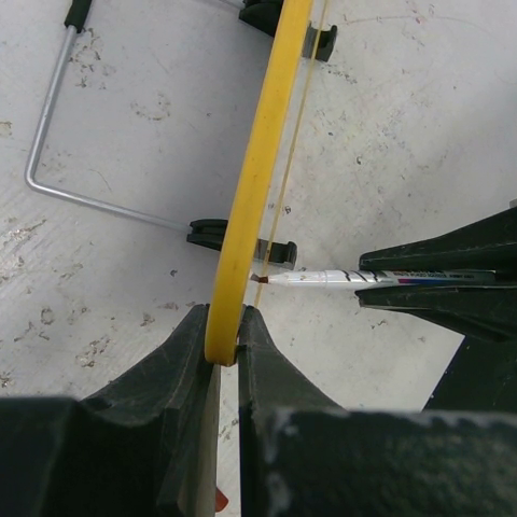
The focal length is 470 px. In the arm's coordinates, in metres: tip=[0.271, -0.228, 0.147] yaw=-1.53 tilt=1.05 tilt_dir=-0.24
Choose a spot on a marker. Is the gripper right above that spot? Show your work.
Marker: pixel (338, 279)
Going straight down, the gripper lands at: (131, 312)
Offset right in the picture ≈ 0.081 m
Offset up in the picture ≈ 0.018 m
Picture right, in the arm's axes = (cos(yaw), sin(yaw)) = (cos(-1.53), sin(-1.53)) = (0.041, -0.999)
Picture up, in the arm's axes = (-sin(yaw), cos(yaw)) = (0.999, 0.041)
Move = offset right · picture right + offset up · picture up = 0.081 · (0.041, -0.999) + 0.018 · (0.999, 0.041) = (0.021, -0.080) m
Target = tip + move = (0.271, -0.228) + (0.021, -0.080) = (0.292, -0.308) m
Length of the move = √(0.021² + (-0.080)²) = 0.083 m
Lined up (within 0.02 m)? 0.083 ≥ 0.02, so no
